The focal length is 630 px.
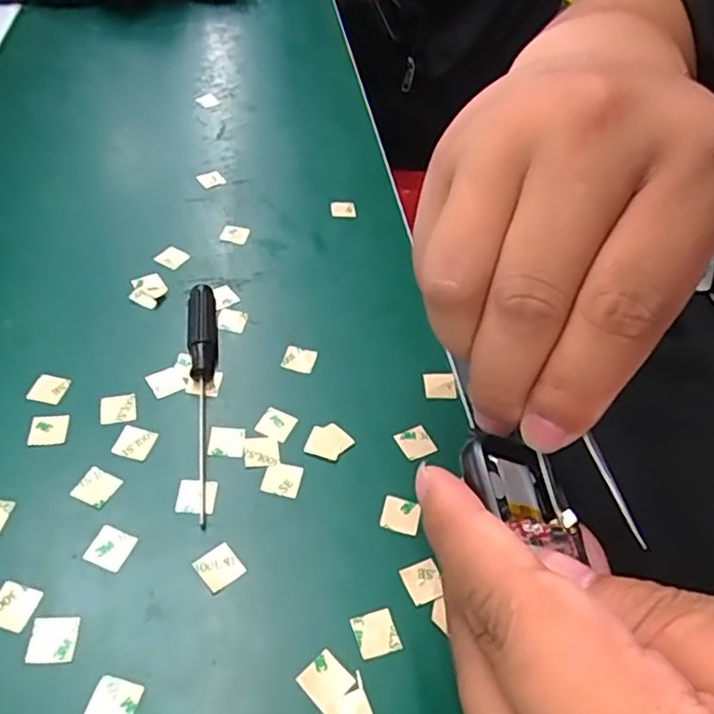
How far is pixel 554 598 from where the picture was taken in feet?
0.398

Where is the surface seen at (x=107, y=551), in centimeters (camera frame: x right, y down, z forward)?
(-9.7, 7.6, 24.1)

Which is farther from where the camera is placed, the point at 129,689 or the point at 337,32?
the point at 337,32

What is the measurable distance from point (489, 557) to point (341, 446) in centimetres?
15.8

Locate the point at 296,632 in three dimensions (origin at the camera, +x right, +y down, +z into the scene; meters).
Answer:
(-0.022, 0.101, 0.230)

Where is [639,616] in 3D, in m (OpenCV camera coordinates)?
(0.058, 0.053, 0.131)

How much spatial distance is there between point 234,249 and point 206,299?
0.060 metres

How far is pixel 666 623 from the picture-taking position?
12.6 centimetres

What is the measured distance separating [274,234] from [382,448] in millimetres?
165

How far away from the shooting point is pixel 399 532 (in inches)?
10.30

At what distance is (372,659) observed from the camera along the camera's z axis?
0.741ft

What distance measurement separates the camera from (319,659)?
22.4 centimetres

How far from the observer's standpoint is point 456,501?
14.8 centimetres

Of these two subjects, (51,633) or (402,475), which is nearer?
(51,633)

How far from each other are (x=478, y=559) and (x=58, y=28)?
0.629 meters

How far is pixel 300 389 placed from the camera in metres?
0.308

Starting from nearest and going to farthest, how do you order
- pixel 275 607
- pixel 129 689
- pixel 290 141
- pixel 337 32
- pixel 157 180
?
pixel 129 689, pixel 275 607, pixel 157 180, pixel 290 141, pixel 337 32

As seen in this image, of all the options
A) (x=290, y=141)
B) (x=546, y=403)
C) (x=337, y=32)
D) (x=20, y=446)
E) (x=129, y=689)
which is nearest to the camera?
(x=546, y=403)

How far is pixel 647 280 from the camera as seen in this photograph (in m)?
0.148

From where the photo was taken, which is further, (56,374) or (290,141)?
(290,141)

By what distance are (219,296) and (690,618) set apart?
272 millimetres

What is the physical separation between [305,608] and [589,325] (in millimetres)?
151

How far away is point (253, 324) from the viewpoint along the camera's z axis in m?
0.333
